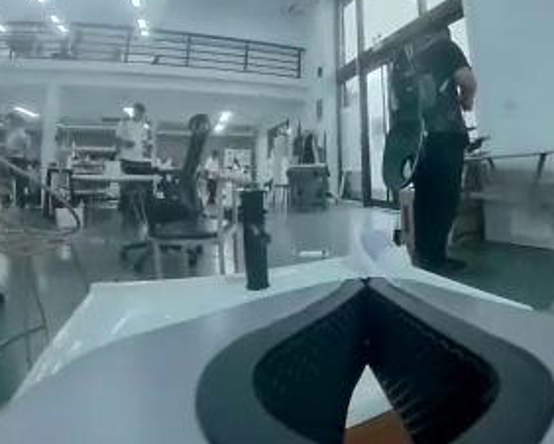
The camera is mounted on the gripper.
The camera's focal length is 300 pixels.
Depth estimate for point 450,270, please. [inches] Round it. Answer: 70 inches
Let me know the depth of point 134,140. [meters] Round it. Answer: 4.35 meters
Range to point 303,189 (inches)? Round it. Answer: 207 inches
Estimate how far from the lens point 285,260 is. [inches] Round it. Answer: 93 inches
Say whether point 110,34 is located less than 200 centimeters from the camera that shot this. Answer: no
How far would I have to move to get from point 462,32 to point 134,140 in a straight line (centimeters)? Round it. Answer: 472 centimeters
